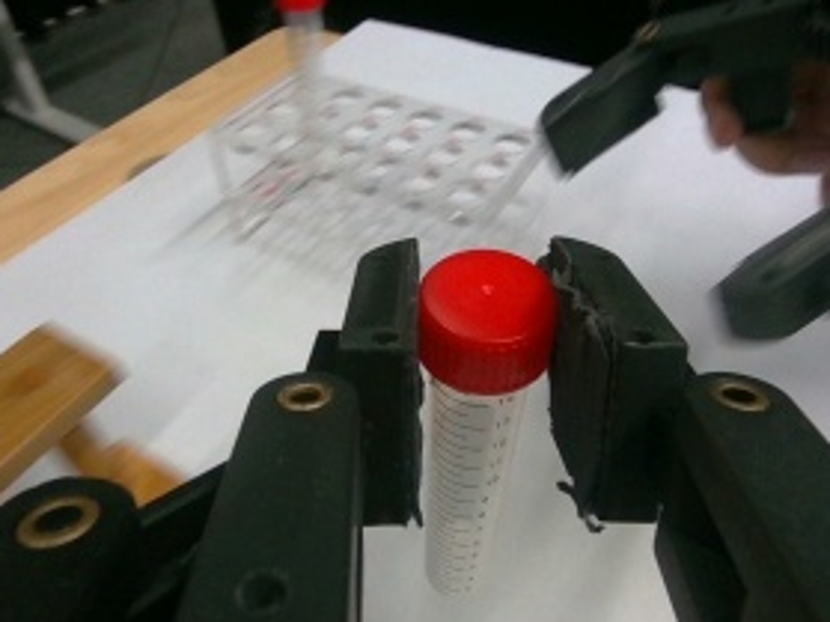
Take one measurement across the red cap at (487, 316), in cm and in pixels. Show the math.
True size: about 2.0 cm
Endpoints: (487, 251), (487, 394)
Size in pixels = 394 - 251 = 143 px
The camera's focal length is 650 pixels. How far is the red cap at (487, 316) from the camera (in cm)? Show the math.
Distance = focal length * true size / size in pixels = 650 * 2.0 / 143 = 9.1 cm
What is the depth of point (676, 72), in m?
0.199
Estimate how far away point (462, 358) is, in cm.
8.4
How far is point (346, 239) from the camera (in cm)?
36.9
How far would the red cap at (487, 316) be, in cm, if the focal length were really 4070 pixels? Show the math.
Distance = focal length * true size / size in pixels = 4070 * 2.0 / 143 = 56.9 cm
